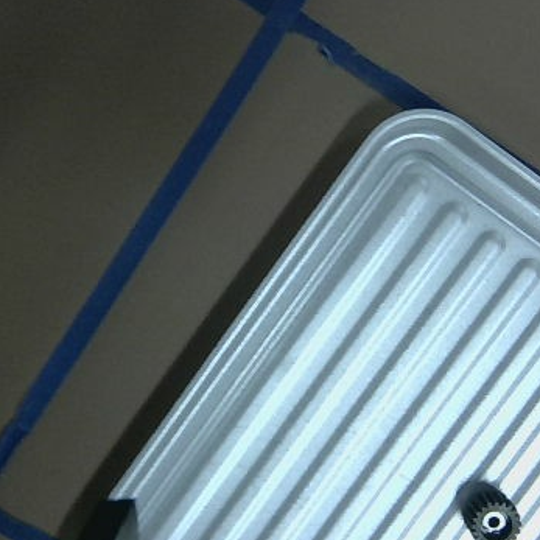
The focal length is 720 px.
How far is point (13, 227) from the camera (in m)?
0.289
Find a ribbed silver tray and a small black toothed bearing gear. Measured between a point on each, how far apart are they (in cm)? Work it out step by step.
Ribbed silver tray: at (450, 330), depth ~ 29.8 cm
Small black toothed bearing gear: at (492, 520), depth ~ 30.1 cm
Offset in the image plane ~ 8.2 cm
Depth offset = 30.1 - 29.8 = 0.3 cm
Total distance = sqrt(offset in the image plane**2 + depth offset**2) = sqrt(8.2**2 + 0.3**2) = 8.2 cm
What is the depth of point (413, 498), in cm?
30.3
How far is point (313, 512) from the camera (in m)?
0.302
